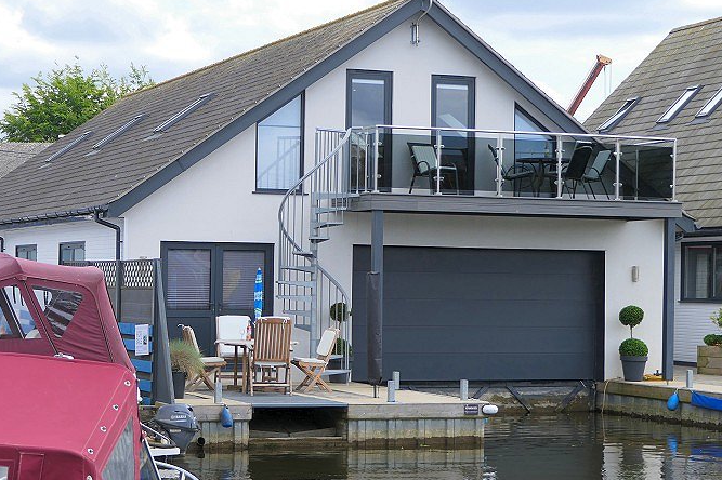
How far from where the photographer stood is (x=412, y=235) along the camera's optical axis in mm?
20365

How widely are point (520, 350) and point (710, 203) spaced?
571cm

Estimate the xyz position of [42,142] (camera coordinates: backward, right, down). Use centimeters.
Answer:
(-5417, -1338, -412)

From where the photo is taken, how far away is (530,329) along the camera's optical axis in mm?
21243

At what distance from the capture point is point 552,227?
21.4 m

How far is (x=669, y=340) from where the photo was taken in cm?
2107

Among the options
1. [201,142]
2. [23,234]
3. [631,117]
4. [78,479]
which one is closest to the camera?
[78,479]

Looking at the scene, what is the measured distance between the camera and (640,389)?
20.4 meters

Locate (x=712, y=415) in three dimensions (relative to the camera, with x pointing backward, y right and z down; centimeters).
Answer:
(-1892, 512, 256)

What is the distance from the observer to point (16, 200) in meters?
25.0

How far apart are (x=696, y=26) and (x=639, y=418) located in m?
14.6

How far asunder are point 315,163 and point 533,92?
3976 millimetres

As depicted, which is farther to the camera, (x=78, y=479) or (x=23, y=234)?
(x=23, y=234)

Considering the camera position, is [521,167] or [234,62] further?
[234,62]

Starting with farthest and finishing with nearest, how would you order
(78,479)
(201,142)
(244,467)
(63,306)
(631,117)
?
(631,117)
(201,142)
(244,467)
(63,306)
(78,479)

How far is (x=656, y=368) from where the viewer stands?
71.2 ft

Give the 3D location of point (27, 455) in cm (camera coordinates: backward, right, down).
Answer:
(-307, -80, 52)

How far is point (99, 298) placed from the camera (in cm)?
433

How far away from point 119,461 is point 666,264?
61.3 feet

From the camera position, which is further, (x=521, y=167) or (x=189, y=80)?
(x=189, y=80)

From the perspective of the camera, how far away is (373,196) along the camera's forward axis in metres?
18.7

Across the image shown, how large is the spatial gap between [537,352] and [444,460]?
6069 millimetres

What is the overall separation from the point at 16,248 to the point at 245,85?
5613mm
